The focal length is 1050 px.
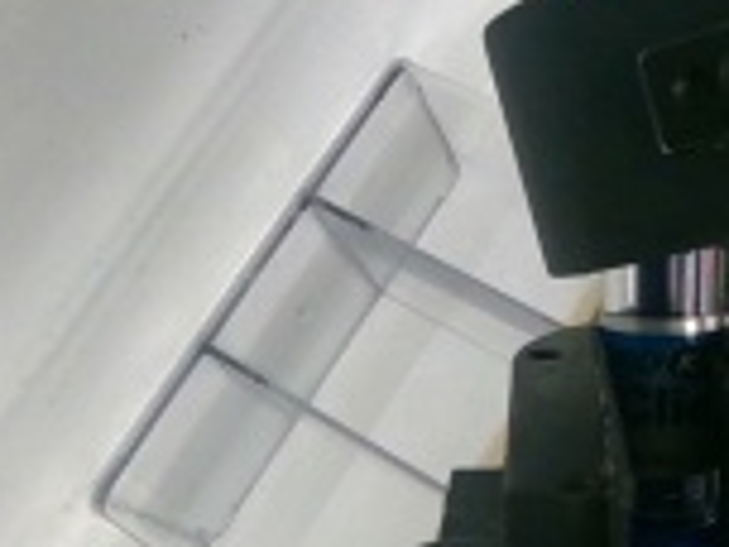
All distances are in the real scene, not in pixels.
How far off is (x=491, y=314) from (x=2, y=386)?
9.3 cm

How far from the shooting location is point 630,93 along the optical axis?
79mm

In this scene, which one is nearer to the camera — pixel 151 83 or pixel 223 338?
pixel 151 83

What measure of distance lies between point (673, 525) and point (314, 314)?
0.156 m

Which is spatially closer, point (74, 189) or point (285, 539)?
point (74, 189)

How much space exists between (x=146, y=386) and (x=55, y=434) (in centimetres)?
2.3

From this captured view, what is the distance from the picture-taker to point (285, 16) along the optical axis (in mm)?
217

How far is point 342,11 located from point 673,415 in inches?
6.56

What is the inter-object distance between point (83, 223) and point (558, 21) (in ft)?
0.447

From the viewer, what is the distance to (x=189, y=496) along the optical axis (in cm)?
22.9

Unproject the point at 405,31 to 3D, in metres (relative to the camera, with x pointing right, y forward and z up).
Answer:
(0.011, 0.252, 0.057)

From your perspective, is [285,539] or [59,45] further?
[285,539]

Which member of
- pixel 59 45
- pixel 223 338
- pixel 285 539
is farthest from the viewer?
pixel 223 338

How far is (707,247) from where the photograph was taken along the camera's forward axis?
8.0cm

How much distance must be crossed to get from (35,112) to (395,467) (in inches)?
3.64

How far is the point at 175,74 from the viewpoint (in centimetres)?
20.2

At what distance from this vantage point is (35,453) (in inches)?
8.50

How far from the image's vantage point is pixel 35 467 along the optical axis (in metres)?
0.218

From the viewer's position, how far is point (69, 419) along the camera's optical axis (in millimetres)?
220

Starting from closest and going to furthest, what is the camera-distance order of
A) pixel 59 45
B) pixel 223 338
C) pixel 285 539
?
1. pixel 59 45
2. pixel 285 539
3. pixel 223 338

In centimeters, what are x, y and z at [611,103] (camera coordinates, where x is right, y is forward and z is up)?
(1.9, 8.0, 1.3)

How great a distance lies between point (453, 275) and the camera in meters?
0.226

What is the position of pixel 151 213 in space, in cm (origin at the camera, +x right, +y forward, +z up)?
(-3.9, 21.2, 1.1)
